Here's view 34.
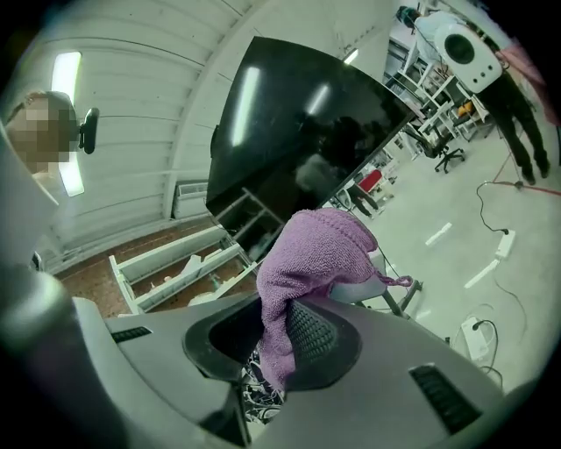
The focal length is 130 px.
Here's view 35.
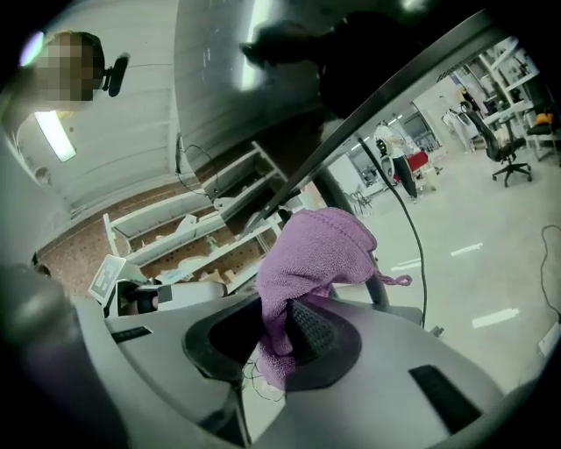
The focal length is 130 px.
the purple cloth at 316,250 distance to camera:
0.09 meters.
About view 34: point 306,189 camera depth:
0.53 meters.
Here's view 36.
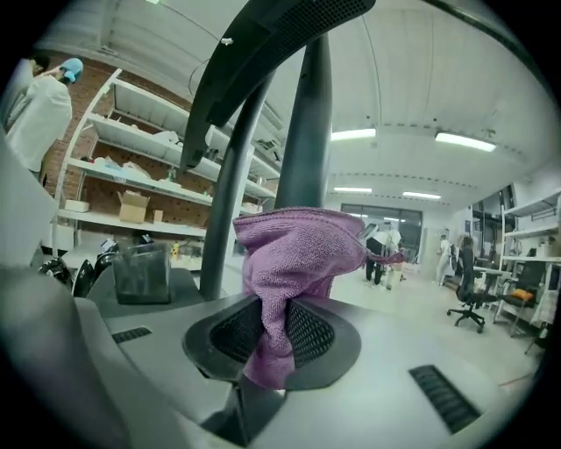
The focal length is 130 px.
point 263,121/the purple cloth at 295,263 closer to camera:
The purple cloth at 295,263.
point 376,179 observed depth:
3.36 meters.
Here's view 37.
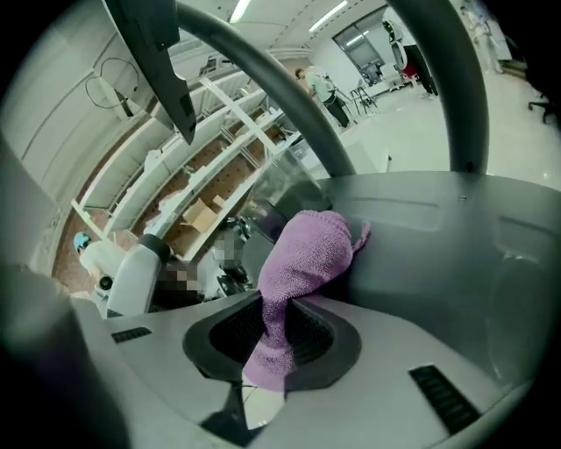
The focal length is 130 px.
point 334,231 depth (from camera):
0.10 meters.
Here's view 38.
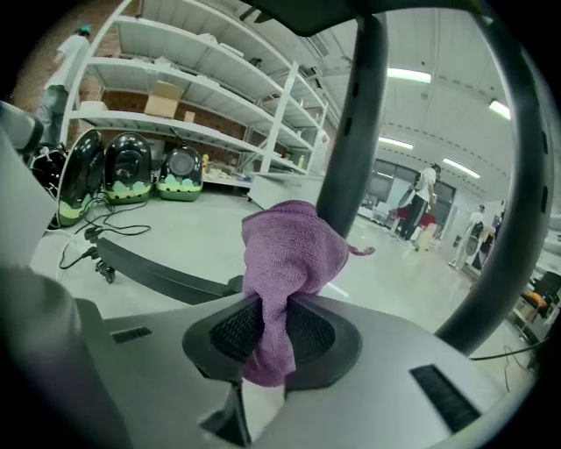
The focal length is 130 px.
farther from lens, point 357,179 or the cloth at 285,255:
Point 357,179.
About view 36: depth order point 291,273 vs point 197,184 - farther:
Point 197,184.
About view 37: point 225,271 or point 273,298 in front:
Point 273,298.
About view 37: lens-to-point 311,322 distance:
0.07 meters.
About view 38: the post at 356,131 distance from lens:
0.11 meters.
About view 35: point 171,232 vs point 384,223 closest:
Point 171,232.
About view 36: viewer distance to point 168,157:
1.28 meters.
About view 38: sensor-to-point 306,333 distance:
0.07 meters.
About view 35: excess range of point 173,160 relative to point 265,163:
1.50 meters.
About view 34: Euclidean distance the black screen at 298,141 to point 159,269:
2.36 meters.
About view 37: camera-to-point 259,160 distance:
2.13 meters.
